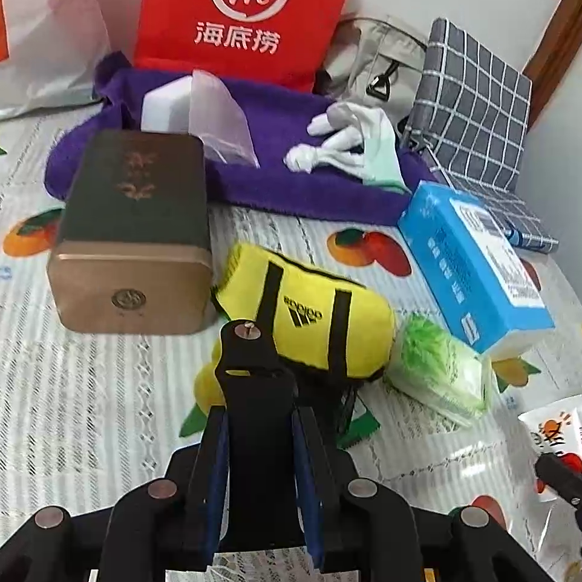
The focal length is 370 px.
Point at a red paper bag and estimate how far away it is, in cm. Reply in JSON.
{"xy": [220, 19], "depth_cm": 30.6}
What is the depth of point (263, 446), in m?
0.11
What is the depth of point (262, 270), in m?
0.22
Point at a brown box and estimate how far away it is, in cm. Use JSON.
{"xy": [129, 265], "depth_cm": 16.0}
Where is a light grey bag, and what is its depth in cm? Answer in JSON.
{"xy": [374, 57], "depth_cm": 38.5}
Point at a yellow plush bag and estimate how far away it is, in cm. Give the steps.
Position in the image: (331, 325)
Endpoints: (223, 277), (390, 352)
Size in the image = √((390 − 223)² + (352 − 277)²) = 183 px
Real size ≈ 10.6 cm
Depth = focal length × real size / size in the image = 370 × 10.6 / 183 = 21.4 cm
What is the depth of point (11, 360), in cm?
17.3
